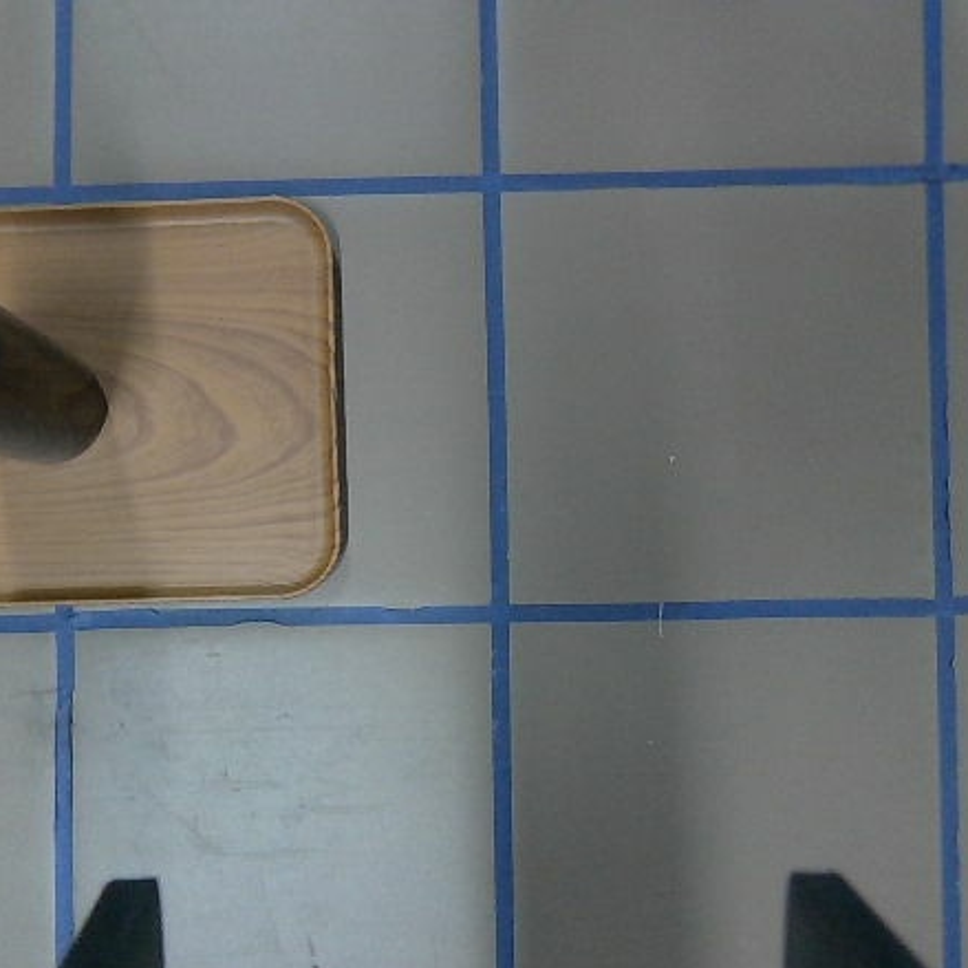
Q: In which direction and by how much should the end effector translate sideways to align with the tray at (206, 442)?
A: 11.3 cm to the left
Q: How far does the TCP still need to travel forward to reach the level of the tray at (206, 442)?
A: 41.3 cm
